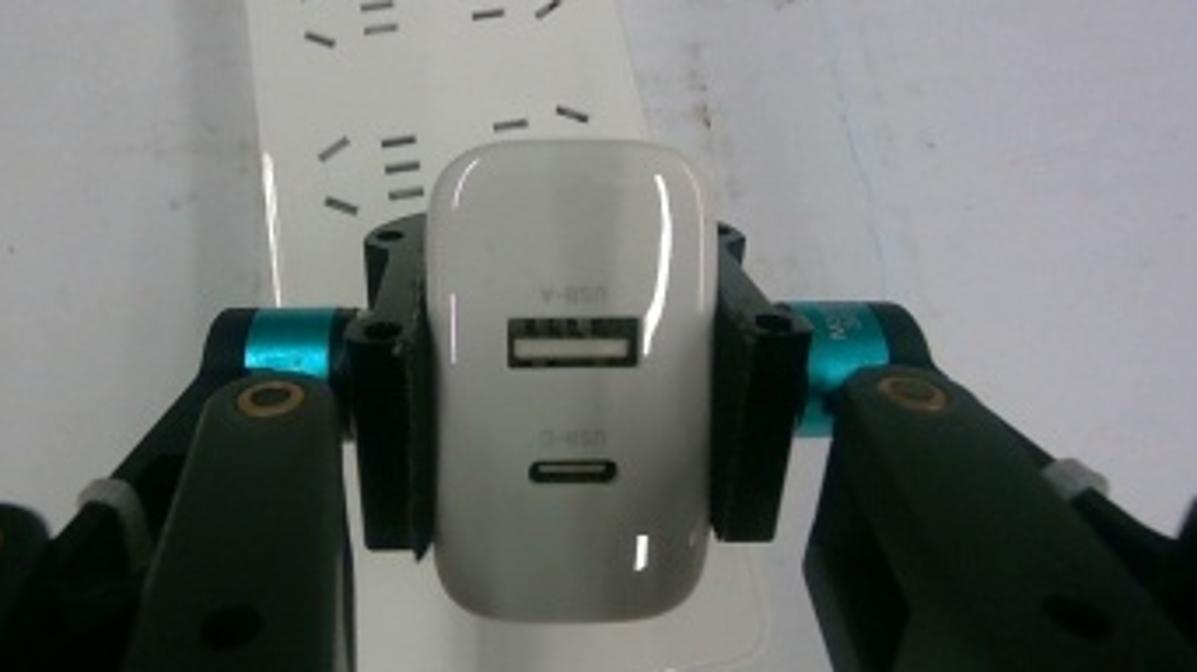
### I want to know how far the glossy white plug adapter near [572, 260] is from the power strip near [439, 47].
~4.0 inches.

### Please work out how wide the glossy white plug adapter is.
~1.3 inches.

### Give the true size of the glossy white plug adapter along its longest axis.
~2.4 inches.

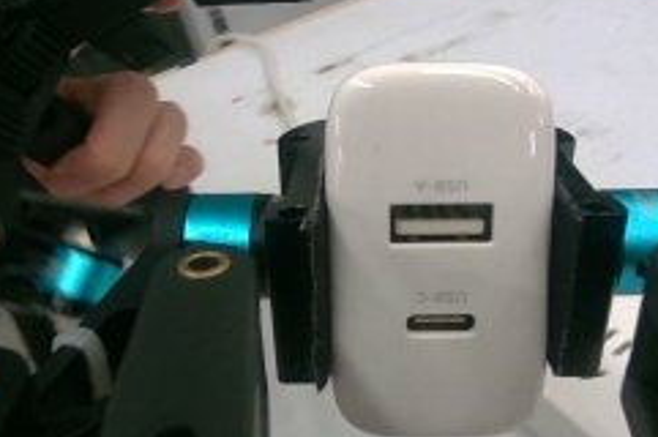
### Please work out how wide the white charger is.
~1.3 inches.

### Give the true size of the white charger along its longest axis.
~2.3 inches.

